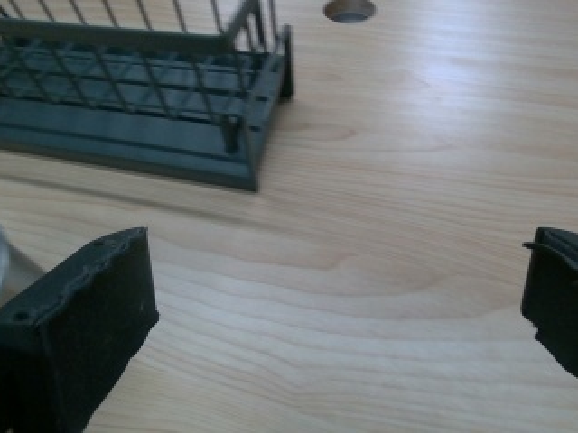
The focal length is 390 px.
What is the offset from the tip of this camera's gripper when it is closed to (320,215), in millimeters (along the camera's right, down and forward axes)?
(6, -9, 123)

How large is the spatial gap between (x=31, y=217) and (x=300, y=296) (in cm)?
18.2

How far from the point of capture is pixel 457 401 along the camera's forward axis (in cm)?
17.2

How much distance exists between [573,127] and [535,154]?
0.040m

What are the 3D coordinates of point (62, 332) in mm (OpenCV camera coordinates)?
(-35, 18, 62)

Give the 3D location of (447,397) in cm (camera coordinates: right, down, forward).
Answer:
(7.1, 8.2, 17.3)

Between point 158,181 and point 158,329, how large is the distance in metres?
0.102

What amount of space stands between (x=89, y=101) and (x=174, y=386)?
0.651ft

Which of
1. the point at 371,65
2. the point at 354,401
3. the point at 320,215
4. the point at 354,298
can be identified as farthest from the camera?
the point at 371,65

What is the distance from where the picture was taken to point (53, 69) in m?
0.291

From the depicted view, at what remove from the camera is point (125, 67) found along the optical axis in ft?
0.914

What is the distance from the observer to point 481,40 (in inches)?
12.53

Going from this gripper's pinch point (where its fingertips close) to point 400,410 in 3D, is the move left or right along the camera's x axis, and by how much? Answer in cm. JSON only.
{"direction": "right", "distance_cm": 3.6}

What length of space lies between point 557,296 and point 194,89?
244 millimetres

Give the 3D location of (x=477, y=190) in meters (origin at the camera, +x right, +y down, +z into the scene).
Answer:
(0.115, -0.016, 0.234)

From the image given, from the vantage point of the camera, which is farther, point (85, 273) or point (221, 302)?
point (221, 302)

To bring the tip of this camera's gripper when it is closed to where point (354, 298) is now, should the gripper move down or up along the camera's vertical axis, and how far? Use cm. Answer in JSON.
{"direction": "down", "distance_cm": 3.4}

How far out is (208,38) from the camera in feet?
0.557

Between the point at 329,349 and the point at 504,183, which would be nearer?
the point at 329,349

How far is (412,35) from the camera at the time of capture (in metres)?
0.332

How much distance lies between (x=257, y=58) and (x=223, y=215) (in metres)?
0.107

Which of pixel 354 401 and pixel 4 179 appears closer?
pixel 354 401

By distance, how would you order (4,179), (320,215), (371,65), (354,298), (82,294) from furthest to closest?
(371,65), (4,179), (320,215), (354,298), (82,294)

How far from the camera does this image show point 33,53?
0.982 ft

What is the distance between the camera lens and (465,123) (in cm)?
26.6

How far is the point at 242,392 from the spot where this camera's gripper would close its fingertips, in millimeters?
108

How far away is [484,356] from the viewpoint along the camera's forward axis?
0.594 feet
